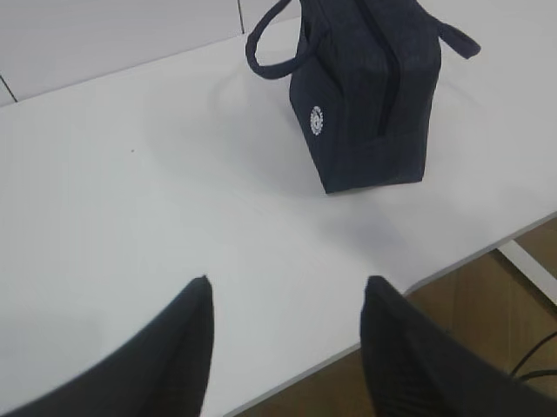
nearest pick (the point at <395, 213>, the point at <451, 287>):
the point at <395, 213>
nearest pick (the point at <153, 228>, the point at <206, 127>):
the point at <153, 228>
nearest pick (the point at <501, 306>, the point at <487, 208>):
the point at <487, 208>
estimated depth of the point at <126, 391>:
6.7 cm
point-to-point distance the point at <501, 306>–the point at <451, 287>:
11.0 cm
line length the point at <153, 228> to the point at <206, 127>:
17.5 cm
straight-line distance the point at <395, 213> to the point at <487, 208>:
9.8 cm
